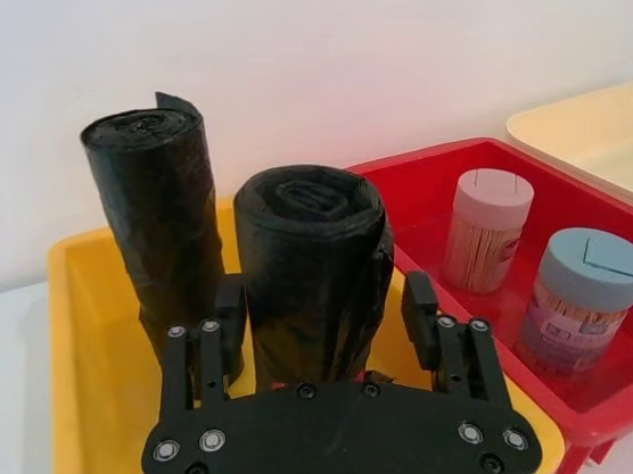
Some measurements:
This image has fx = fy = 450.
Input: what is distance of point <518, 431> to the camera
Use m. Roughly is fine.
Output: The depth of point <518, 431> is 0.11 m.
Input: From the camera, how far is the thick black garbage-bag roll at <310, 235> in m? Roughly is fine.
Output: The range from the camera to the thick black garbage-bag roll at <310, 235> is 0.14 m.
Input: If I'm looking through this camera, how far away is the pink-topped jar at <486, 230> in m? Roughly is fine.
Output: The depth of the pink-topped jar at <486, 230> is 0.34 m.
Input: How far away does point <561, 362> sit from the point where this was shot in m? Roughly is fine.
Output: The camera sees point <561, 362> at a depth of 0.28 m.
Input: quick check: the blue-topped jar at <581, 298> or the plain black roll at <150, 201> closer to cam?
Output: Depth-wise, of the blue-topped jar at <581, 298> and the plain black roll at <150, 201>, the nearer is the plain black roll.
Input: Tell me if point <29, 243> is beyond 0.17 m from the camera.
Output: Yep
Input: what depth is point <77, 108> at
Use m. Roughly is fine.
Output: Looking through the camera, point <77, 108> is about 0.34 m away.
